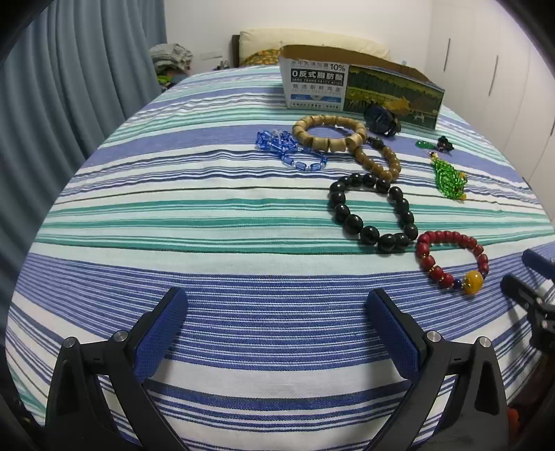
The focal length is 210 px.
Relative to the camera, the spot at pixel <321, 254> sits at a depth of 0.13 m.
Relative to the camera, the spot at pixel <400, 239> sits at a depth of 0.12 m.
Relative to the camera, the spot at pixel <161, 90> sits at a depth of 1.42 m.
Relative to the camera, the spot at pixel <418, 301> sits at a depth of 0.10 m.
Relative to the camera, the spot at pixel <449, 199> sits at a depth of 0.16 m.
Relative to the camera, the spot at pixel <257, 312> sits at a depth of 0.11 m.
